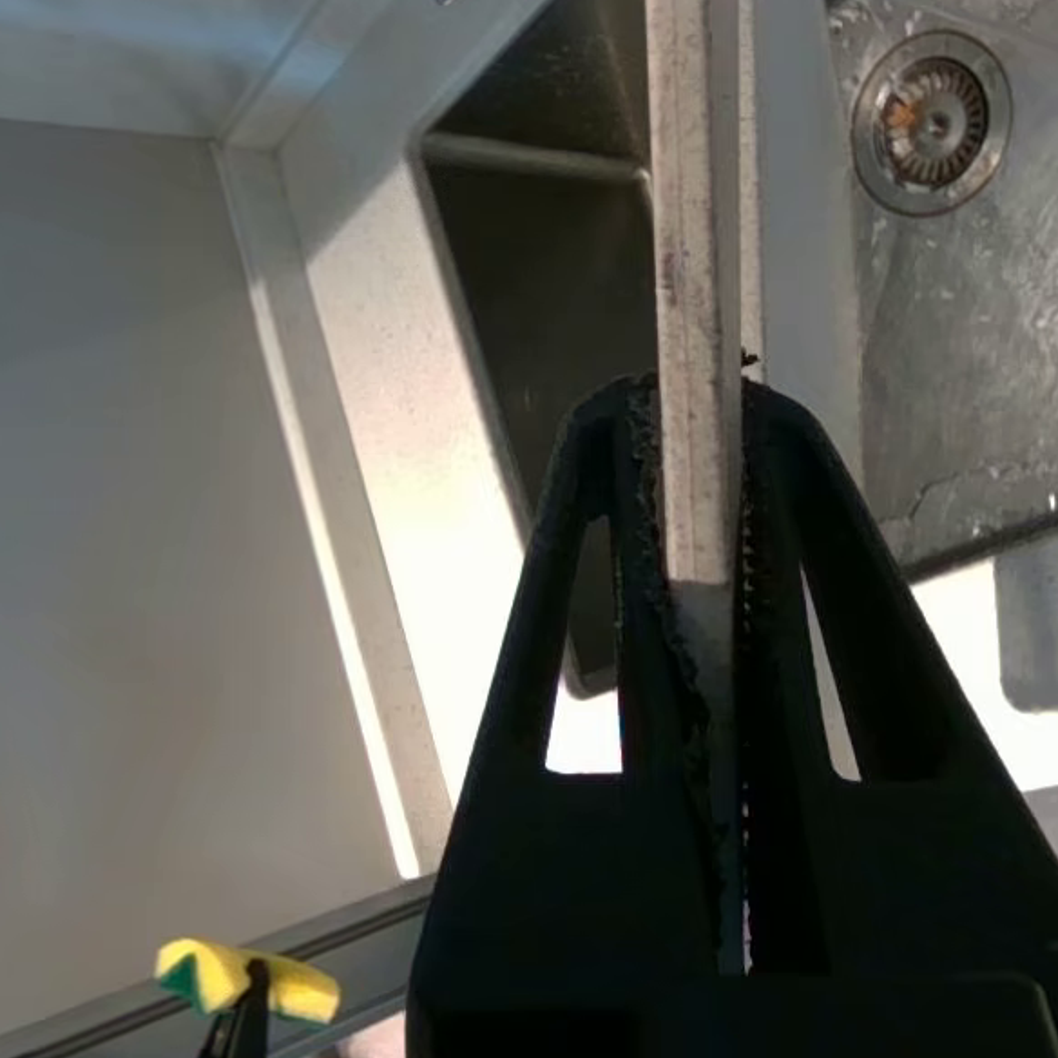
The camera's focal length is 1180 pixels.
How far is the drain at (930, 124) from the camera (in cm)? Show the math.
Actual span ~ 11.4 cm
Endpoints: (930, 33), (930, 214)
Apparent span = 214 - 33 = 181 px
Distance = focal length * actual span / apparent span = 1180 * 11.4 / 181 = 74.3 cm
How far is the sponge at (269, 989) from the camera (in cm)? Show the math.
Actual span ~ 9.7 cm
Endpoints: (156, 967), (337, 1003)
Apparent span = sqrt((337 - 156)**2 + (1003 - 967)**2) = 185 px
Distance = focal length * actual span / apparent span = 1180 * 9.7 / 185 = 61.9 cm
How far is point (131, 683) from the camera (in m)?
0.749
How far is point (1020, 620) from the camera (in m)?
0.489
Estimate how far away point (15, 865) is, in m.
0.669
